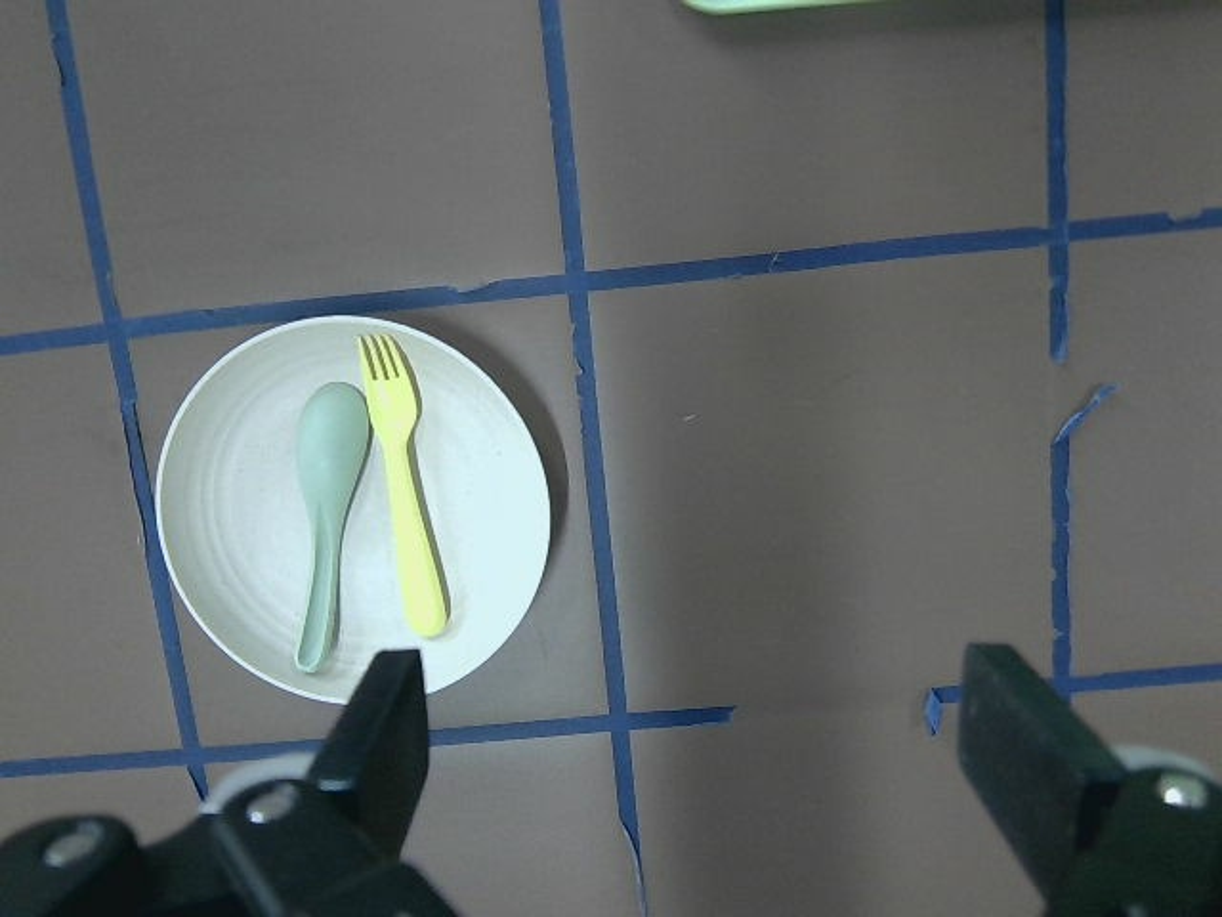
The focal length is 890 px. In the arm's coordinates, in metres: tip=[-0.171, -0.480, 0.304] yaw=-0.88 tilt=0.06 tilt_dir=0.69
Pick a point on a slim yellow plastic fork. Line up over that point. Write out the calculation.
Slim yellow plastic fork: pixel (392, 396)
Going straight down, the gripper lands at: (663, 447)
Gap right in the image: about -0.136 m
Gap up in the image: about 0.030 m
Image right, in the arm's axes = (cos(yaw), sin(yaw)) = (cos(-0.88), sin(-0.88)) = (0.637, -0.771)
Image up, in the arm's axes = (-sin(yaw), cos(yaw)) = (0.771, 0.637)
Move = gap right * image right + gap up * image up = -0.136 * (0.637, -0.771) + 0.030 * (0.771, 0.637) = (-0.064, 0.124) m
Target = tip + move = (-0.171, -0.480) + (-0.064, 0.124) = (-0.235, -0.356) m
Length of the move = sqrt((-0.064)^2 + 0.124^2) = 0.140 m
Lined up already (within 0.02 m)? 0.140 >= 0.02, so no
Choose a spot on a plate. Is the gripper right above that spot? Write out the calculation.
Plate: pixel (231, 511)
Going straight down, the gripper lands at: (663, 447)
Gap right in the image: about -0.225 m
Gap up in the image: about -0.029 m
Image right, in the arm's axes = (cos(yaw), sin(yaw)) = (cos(-0.88), sin(-0.88)) = (0.637, -0.771)
Image up, in the arm's axes = (-sin(yaw), cos(yaw)) = (0.771, 0.637)
Move = gap right * image right + gap up * image up = -0.225 * (0.637, -0.771) + (-0.029) * (0.771, 0.637) = (-0.166, 0.155) m
Target = tip + move = (-0.171, -0.480) + (-0.166, 0.155) = (-0.337, -0.325) m
Length of the move = sqrt((-0.166)^2 + 0.155^2) = 0.227 m
Lined up (within 0.02 m)? 0.227 >= 0.02, so no
